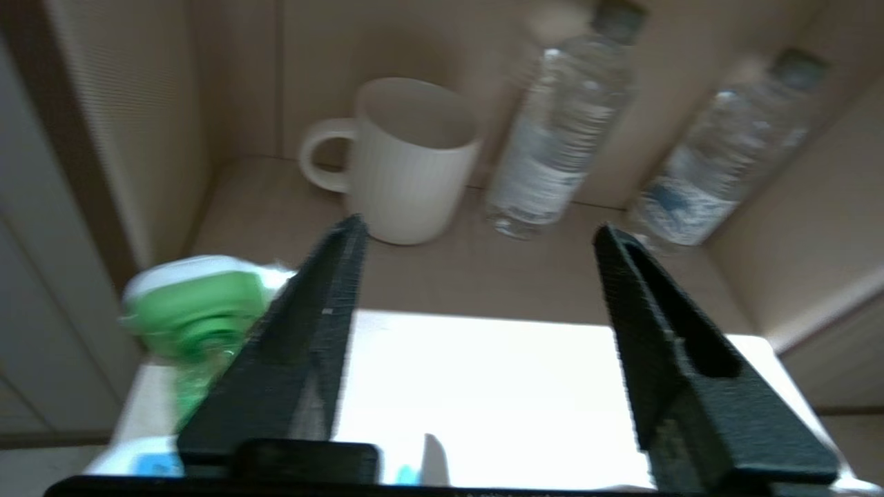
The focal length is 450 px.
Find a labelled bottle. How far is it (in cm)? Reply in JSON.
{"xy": [578, 97], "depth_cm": 31.9}
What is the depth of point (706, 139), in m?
0.386
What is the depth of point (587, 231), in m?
0.457
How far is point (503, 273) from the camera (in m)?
0.386
